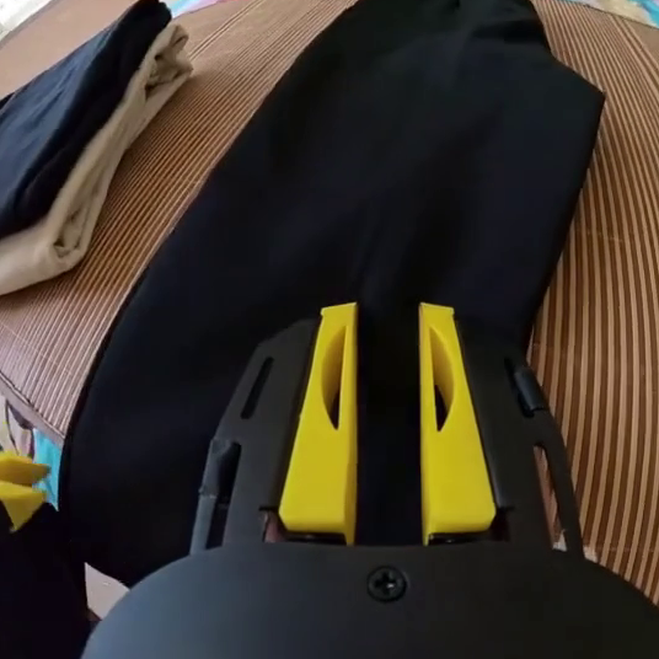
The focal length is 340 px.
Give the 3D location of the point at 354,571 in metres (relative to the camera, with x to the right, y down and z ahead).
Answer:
(0.003, 0.038, 0.047)

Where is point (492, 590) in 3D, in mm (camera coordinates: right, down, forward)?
(24, 41, 40)

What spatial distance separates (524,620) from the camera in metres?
0.035

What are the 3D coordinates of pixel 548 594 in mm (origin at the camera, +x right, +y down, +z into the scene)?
(33, 43, 37)

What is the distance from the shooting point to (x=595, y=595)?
0.034m

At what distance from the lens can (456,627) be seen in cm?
3.7

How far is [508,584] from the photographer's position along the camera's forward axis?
0.040 m

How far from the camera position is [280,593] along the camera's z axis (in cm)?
4.5

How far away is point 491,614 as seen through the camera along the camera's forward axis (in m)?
0.037

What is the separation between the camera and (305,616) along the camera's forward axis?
42 millimetres

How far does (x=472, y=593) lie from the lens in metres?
0.040

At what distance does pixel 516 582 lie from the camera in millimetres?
40
